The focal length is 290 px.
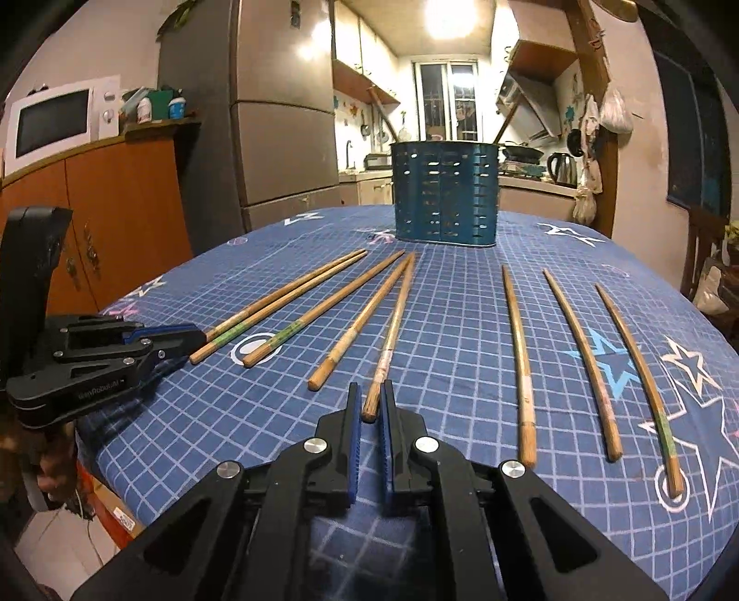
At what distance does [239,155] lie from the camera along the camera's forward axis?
698mm

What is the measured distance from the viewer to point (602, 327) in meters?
0.17

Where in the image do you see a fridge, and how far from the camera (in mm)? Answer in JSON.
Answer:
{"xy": [282, 138], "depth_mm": 810}

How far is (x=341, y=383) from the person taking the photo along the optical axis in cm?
14.6

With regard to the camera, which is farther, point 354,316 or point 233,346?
point 354,316

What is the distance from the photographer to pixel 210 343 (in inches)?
7.04

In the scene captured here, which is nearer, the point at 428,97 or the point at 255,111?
the point at 255,111

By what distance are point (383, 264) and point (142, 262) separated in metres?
0.82

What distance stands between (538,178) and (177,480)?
7.300 ft

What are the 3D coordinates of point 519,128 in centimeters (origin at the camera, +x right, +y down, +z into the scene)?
(165.4, -203.0, 228.7)

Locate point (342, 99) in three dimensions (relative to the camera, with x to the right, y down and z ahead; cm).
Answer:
(-25.8, -211.5, 220.0)

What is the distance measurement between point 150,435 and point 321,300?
0.554 ft

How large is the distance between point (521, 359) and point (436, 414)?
62mm

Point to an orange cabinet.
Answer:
(115, 222)

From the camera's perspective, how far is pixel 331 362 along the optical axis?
0.512 ft

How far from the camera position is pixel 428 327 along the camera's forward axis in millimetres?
188

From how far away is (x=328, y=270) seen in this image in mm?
282

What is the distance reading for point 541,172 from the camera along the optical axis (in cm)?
157.0
